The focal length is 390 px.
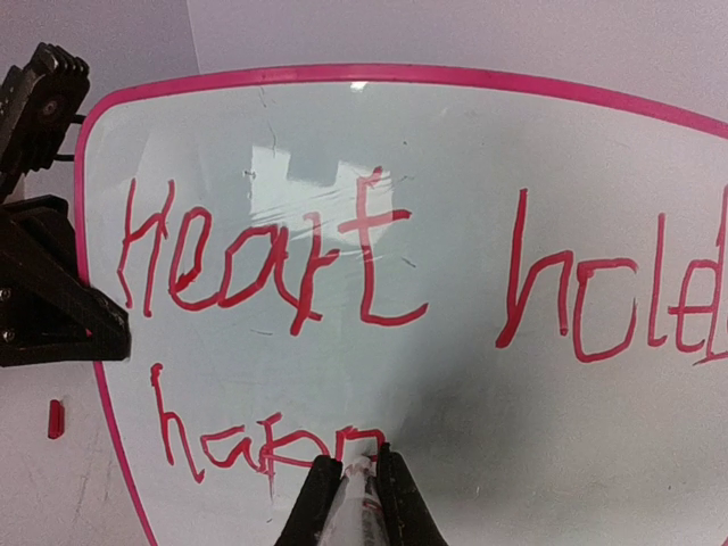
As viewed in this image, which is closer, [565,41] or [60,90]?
[60,90]

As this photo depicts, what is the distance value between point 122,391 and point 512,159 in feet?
0.59

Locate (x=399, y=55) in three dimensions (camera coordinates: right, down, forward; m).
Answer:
(0.057, -0.282, 0.451)

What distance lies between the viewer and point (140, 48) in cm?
52.4

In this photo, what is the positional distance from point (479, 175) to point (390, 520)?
0.09 metres

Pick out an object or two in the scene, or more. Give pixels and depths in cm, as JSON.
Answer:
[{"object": "white marker", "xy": [363, 506], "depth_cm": 7.1}]

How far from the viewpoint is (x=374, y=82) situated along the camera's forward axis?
0.11 m

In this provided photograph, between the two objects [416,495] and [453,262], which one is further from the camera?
[453,262]

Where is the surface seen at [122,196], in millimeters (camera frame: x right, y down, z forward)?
(-89, -30, 129)

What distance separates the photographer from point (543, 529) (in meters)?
0.13

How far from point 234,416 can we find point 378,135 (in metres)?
0.12

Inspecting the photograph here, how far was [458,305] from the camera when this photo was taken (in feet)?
0.39

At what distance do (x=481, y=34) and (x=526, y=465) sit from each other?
442 mm

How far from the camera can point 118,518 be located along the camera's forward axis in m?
0.23

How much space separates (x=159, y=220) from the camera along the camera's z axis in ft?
0.42

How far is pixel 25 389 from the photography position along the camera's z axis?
0.31 meters

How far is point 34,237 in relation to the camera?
139 millimetres

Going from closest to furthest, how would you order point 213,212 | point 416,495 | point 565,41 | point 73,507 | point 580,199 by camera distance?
point 416,495 → point 580,199 → point 213,212 → point 73,507 → point 565,41
